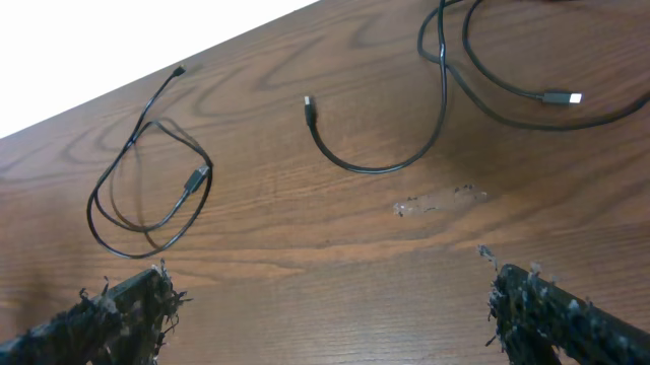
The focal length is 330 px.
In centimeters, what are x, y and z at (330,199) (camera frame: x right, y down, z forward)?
(0.9, 1.9, 34.3)

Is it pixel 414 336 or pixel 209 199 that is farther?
pixel 209 199

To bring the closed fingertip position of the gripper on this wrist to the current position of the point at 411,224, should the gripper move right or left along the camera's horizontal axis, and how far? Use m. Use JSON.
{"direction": "right", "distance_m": 0.083}

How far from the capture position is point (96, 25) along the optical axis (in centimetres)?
44.9

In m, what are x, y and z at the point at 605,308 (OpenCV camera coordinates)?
(0.202, 0.091, 0.232)

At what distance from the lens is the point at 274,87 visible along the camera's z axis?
0.423m

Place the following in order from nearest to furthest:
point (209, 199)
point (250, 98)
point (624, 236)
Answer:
1. point (624, 236)
2. point (209, 199)
3. point (250, 98)

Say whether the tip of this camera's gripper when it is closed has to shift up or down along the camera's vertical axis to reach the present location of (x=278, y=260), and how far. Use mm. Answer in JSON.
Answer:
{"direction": "down", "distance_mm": 48}

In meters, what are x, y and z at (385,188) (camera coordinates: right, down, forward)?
(0.062, 0.007, 0.324)

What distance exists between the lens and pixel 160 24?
457 millimetres

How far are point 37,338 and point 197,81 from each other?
0.477 m

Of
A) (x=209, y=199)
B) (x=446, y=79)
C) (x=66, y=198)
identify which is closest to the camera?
(x=446, y=79)

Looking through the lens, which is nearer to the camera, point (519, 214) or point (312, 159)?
point (519, 214)

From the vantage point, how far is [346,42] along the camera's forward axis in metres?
0.401

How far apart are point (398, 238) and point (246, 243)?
0.167 metres

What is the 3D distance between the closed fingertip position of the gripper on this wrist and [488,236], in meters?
0.229

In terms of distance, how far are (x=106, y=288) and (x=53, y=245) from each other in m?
0.152

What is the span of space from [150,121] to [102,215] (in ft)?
0.509

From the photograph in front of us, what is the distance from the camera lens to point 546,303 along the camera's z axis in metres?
0.073

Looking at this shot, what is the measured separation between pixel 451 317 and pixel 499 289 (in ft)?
0.661

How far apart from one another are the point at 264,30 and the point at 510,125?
13.51 inches

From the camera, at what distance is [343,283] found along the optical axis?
0.310m

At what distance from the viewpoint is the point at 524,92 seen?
0.299 meters

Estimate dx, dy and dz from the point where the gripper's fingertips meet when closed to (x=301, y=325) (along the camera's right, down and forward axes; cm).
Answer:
(-2.0, 10.3, 21.8)

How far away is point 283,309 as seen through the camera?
32.4 cm

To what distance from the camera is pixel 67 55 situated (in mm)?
490
